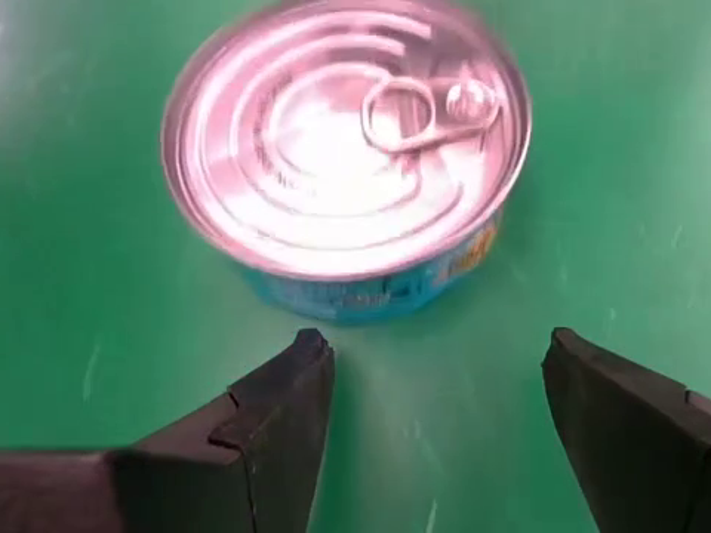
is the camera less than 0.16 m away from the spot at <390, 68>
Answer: Yes.
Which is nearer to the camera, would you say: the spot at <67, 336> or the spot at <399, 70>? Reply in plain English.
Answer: It's the spot at <399, 70>.
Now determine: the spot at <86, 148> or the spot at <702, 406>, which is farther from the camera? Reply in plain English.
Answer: The farther one is the spot at <86, 148>.
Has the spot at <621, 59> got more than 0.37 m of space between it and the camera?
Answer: No.
